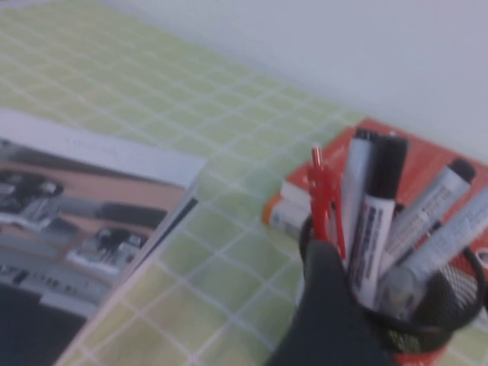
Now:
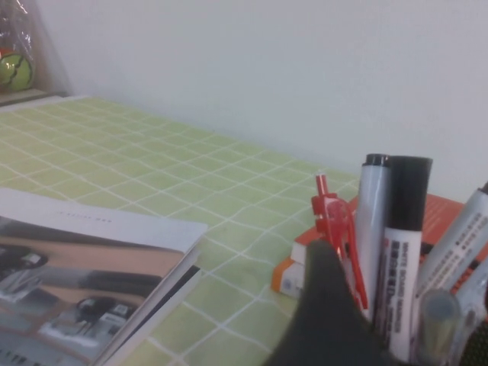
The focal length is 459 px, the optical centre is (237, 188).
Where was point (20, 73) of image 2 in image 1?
out of view
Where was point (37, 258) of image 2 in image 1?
[53, 187]
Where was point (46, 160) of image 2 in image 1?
[40, 73]
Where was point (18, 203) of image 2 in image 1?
[25, 128]
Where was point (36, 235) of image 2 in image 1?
[47, 163]
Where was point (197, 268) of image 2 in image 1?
[196, 201]
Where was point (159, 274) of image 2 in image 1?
[166, 208]
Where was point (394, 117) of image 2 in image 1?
[386, 53]
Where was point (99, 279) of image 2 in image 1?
[112, 210]
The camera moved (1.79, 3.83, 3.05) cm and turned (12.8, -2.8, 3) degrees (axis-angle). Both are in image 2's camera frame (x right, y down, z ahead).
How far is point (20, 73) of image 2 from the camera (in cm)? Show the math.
In image 1: out of view, so can't triangulate
Depth by eye ≈ 103.4 cm
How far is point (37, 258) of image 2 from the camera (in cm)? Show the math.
In image 1: (53, 187)
Lens distortion: small
Without the rotation = (53, 187) rotated by (-12.8, 2.8, -3) degrees = (77, 300)
Disparity in y = 300 − 258 = 42 px
Pixels from centre = 300 − 188 = 112 px
Depth = (focal length × move down − pixels from centre × move ahead) / disparity = (459 × 3.83 − 112 × 3.05) / 42 = (1757.97 − 341.6) / 42 = 1416.37 / 42 = 33.7 cm
